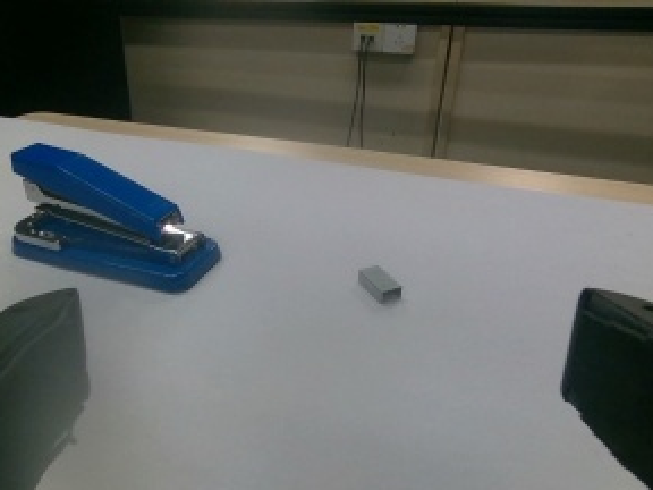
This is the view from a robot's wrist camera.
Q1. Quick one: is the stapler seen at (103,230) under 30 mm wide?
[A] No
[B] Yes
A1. A

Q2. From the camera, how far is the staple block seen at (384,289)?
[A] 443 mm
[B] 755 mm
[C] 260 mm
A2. C

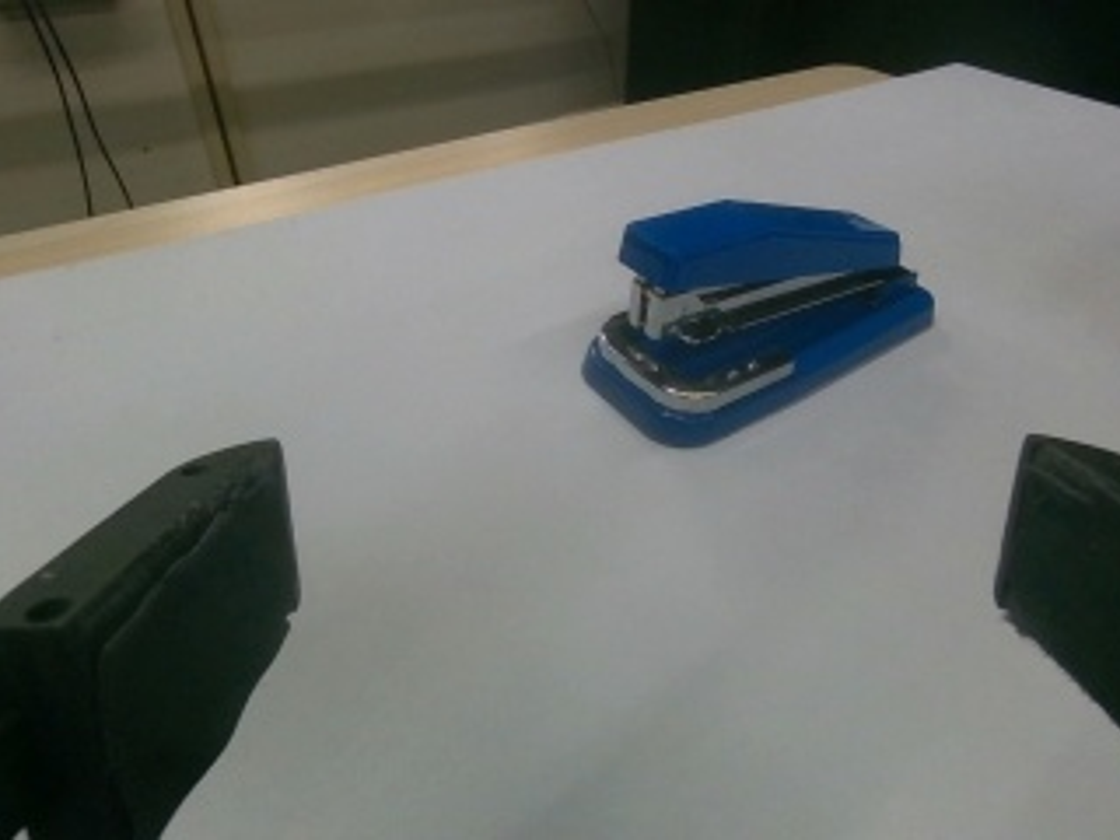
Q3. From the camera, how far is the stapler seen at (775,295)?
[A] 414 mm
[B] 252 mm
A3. B

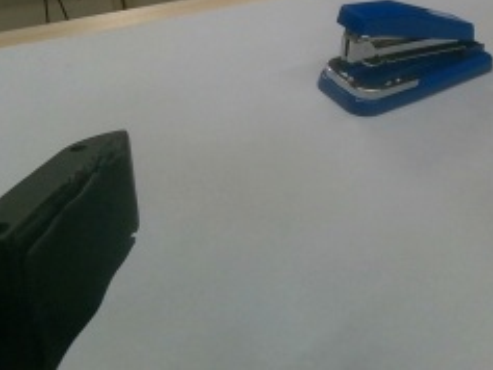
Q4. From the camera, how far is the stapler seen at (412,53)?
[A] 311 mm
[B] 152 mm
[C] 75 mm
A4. A

